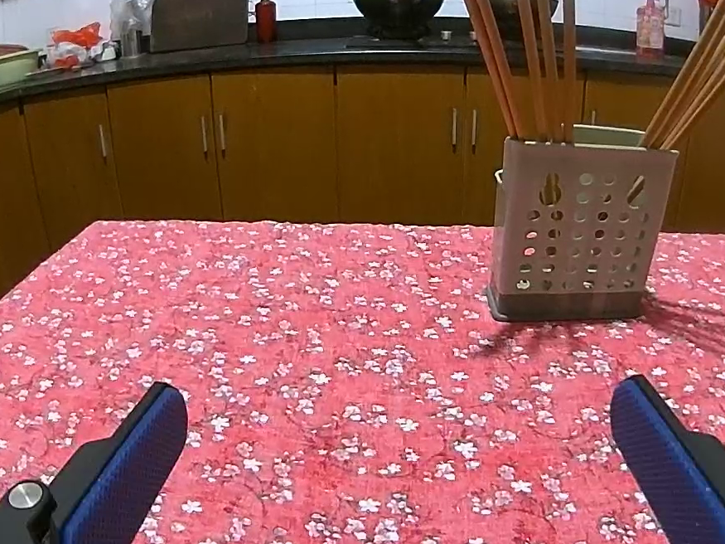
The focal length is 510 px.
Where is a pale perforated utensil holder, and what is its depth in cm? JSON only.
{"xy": [577, 220], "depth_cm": 36.1}
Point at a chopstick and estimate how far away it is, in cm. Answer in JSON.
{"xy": [568, 126], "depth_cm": 32.9}
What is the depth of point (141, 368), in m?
0.32
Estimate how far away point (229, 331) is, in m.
0.37
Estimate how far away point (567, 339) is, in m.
0.37
